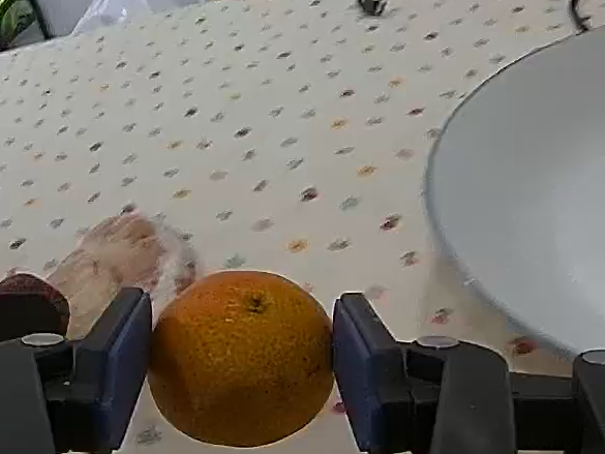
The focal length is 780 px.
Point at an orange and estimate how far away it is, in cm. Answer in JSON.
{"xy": [244, 345], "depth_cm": 12.3}
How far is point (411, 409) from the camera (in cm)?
9.6
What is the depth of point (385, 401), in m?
0.096
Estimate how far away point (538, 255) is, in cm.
23.5
